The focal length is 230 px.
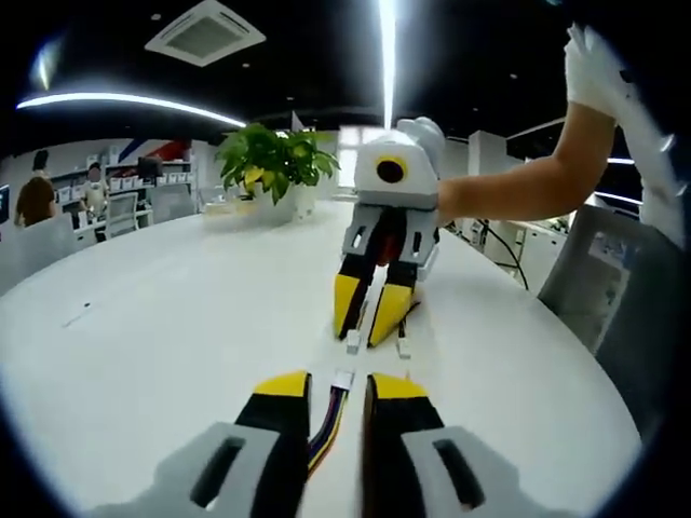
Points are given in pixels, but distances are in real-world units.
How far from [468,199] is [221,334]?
12.33 inches

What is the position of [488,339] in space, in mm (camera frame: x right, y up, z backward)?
(132, -64, -167)

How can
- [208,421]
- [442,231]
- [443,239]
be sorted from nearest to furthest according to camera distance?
1. [208,421]
2. [443,239]
3. [442,231]

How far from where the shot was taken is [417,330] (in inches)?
7.28

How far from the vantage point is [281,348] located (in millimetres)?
157

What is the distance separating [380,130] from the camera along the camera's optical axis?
506.6cm

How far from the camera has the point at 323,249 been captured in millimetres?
411

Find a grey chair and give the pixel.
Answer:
(615,291)

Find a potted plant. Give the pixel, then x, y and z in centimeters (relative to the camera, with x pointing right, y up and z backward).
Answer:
(270, 162), at (-19.2, 28.2, -54.0)

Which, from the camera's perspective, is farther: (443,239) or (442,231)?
(442,231)

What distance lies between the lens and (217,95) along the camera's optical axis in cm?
286.2

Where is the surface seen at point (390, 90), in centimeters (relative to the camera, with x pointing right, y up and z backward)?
(76.1, 282.8, -273.7)

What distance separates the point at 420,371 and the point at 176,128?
669.2cm

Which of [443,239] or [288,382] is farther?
[443,239]

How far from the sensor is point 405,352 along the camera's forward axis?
0.505ft

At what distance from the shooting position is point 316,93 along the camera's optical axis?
11.283ft

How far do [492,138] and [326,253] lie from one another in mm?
5753

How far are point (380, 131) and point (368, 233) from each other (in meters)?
6.10

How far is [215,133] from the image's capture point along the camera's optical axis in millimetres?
4866
